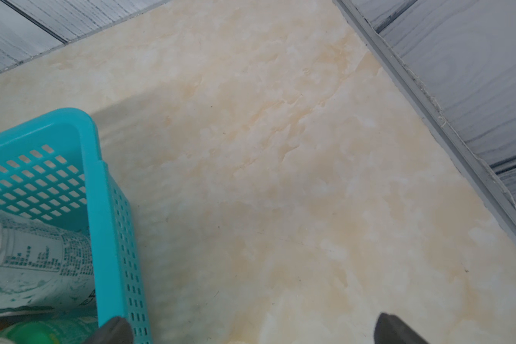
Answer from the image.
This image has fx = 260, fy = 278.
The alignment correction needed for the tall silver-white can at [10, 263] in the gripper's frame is 140mm to the left and 22mm down.
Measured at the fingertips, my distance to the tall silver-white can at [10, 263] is 149mm.
